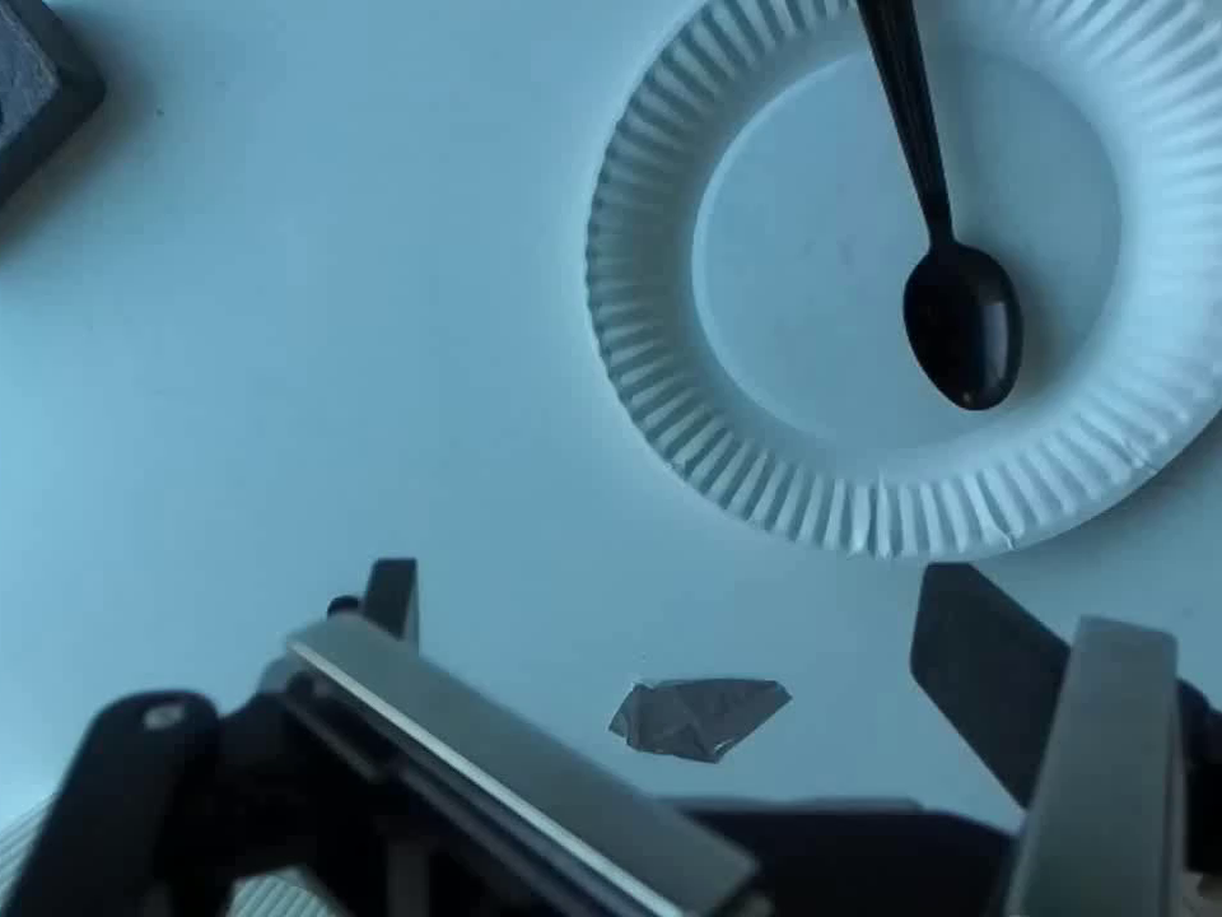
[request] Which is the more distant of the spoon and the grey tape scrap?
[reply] That would be the grey tape scrap.
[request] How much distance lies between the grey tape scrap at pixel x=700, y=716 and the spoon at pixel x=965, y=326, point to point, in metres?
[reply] ~0.185 m
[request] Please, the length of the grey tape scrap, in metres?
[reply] It measures roughly 0.065 m.
